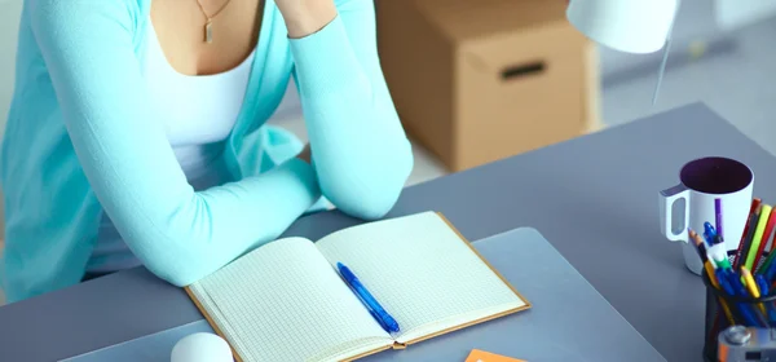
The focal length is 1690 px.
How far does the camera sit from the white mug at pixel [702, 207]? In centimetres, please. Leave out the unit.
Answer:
187.9
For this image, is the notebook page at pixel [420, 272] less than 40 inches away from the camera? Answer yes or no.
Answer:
no
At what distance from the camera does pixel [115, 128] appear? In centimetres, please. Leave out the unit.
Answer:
188.1
